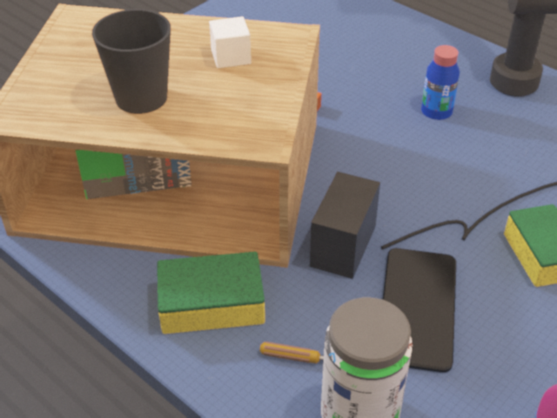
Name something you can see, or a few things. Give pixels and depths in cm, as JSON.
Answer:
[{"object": "bottle", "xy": [441, 84], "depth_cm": 108.9}, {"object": "block", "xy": [344, 225], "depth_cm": 88.3}]

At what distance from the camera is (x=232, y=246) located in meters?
0.947

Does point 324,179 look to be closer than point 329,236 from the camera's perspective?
No

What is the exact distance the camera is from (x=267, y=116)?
0.885 metres

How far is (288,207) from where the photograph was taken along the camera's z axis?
87.4 centimetres

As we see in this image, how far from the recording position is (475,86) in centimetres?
118.5

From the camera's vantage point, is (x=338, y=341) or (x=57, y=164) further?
(x=57, y=164)

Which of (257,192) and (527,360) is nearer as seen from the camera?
(527,360)

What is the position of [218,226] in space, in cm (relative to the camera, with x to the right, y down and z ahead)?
(-7.0, 2.1, 97.0)

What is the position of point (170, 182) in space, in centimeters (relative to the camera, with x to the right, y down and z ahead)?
(-13.2, -3.2, 101.0)

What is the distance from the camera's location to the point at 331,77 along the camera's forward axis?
1204mm

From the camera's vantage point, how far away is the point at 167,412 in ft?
6.194

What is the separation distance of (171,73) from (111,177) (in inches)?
5.76

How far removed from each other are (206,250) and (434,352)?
27.9 centimetres

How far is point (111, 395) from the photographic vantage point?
1.920 meters

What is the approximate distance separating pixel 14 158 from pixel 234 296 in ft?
1.026

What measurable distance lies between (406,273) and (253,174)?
238mm

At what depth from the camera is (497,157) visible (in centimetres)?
107.3
